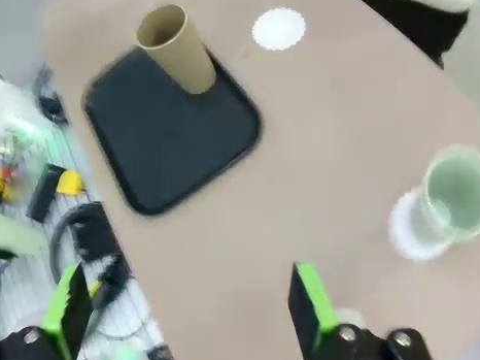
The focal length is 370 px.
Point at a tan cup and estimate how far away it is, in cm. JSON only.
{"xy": [175, 45], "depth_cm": 51.0}
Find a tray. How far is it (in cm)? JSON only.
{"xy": [171, 128], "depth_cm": 64.6}
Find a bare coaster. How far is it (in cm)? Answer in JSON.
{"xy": [278, 27], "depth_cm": 63.0}
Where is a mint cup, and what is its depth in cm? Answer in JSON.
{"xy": [460, 194], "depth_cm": 36.9}
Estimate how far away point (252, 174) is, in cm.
56.3
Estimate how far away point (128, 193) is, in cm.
63.1
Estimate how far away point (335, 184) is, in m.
0.509
